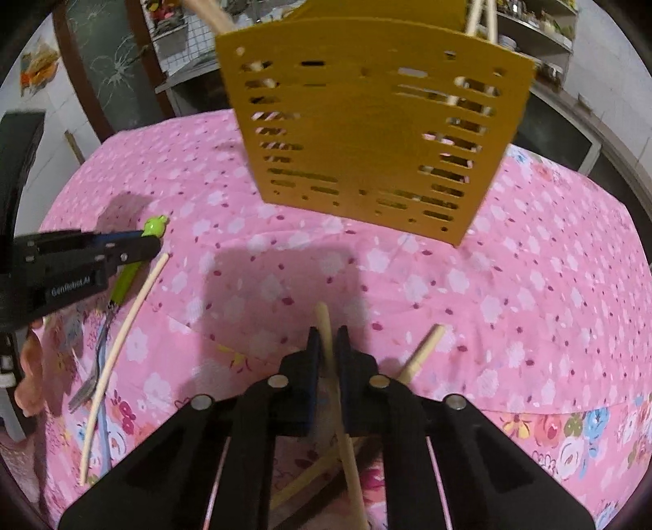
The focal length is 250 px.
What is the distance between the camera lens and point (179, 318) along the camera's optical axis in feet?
0.453

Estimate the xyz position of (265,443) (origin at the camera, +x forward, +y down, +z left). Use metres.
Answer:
(0.048, 0.042, 0.015)

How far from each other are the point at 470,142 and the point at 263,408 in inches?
5.31

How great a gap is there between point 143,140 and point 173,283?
1.058 feet

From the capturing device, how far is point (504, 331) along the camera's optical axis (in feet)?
0.394

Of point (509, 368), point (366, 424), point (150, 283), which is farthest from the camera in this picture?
point (150, 283)

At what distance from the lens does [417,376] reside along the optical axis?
0.376 ft

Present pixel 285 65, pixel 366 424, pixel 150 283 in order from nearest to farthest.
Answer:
pixel 366 424
pixel 285 65
pixel 150 283

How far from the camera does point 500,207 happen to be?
0.168m

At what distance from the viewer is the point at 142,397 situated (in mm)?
111

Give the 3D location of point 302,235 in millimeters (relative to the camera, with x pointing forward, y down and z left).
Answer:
(164, -21, 15)

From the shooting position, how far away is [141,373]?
0.391 feet

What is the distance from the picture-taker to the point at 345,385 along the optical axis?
76mm

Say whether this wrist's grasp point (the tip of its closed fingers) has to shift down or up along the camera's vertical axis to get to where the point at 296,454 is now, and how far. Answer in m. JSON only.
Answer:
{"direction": "down", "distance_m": 0.055}

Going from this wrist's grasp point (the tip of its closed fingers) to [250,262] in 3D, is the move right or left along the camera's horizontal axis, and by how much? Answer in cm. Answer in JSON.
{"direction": "left", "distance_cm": 5.0}

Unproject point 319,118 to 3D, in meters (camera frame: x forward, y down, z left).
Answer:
(0.111, -0.076, 0.004)

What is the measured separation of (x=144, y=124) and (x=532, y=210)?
185.6 centimetres

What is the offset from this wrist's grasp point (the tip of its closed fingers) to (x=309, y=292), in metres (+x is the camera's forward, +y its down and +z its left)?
(0.014, -0.023, 0.011)

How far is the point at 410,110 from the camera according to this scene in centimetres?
9.3

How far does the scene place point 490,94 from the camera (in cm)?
7.0

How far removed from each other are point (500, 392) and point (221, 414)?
13.8 centimetres

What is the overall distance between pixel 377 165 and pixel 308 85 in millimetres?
56

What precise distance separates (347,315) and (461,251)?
8.8cm

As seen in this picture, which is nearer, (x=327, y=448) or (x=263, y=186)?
(x=327, y=448)

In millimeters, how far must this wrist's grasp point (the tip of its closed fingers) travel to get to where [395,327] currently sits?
37

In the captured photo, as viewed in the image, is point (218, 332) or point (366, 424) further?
point (218, 332)

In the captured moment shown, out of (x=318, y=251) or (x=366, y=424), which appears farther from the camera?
(x=318, y=251)
